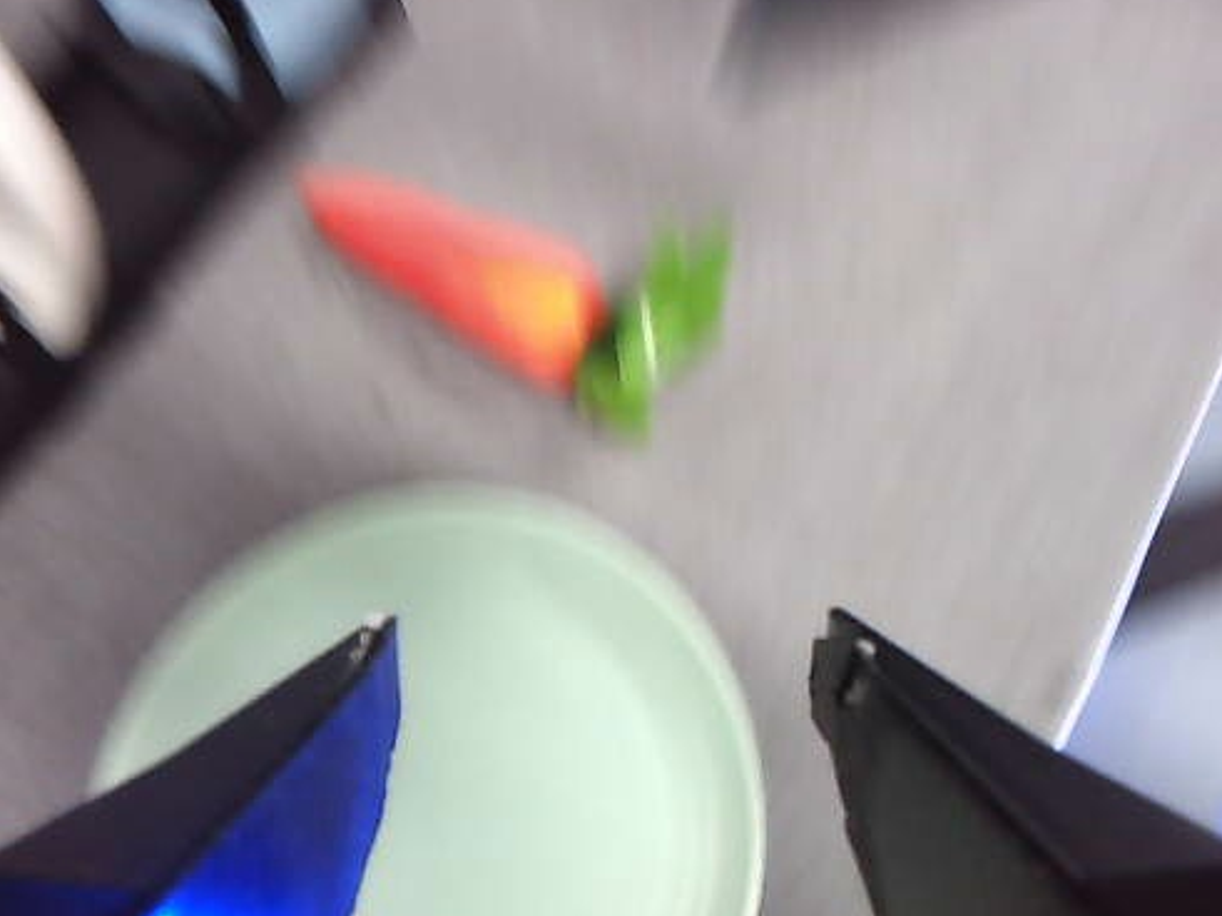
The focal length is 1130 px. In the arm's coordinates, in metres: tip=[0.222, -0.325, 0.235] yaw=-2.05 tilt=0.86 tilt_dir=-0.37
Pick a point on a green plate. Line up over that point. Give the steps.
Green plate: pixel (471, 747)
Where the gripper would land: (718, 883)
Gap right in the image ≈ -0.074 m
Gap up in the image ≈ 0.040 m
Image right, in the arm's axes = (cos(yaw), sin(yaw)) = (cos(-2.05), sin(-2.05)) = (-0.461, -0.887)
Image up, in the arm's axes = (-sin(yaw), cos(yaw)) = (0.887, -0.461)
Move = gap right × image right + gap up × image up = -0.074 × (-0.461, -0.887) + 0.040 × (0.887, -0.461) = (0.070, 0.047) m
Goal = tip + move = (0.222, -0.325) + (0.070, 0.047) = (0.292, -0.278) m
Length of the move = √(0.070² + 0.047²) = 0.084 m
Lined up before the move (within 0.02 m)? 0.084 ≥ 0.02, so no
